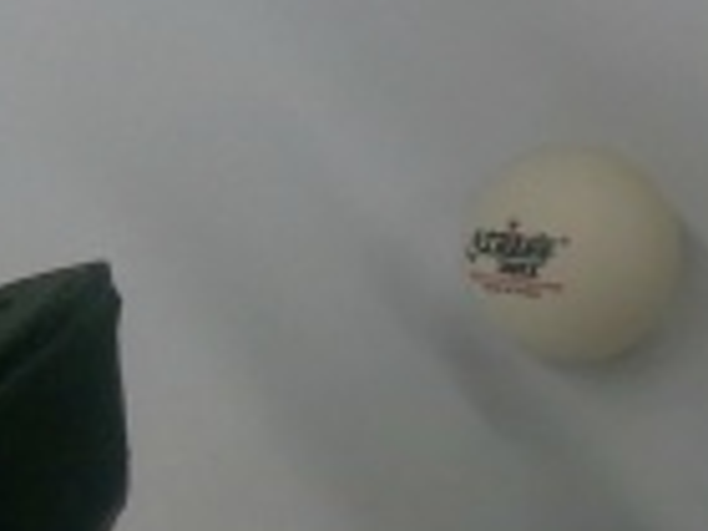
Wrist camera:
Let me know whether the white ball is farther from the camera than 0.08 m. Yep
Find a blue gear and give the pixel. No blue gear in view
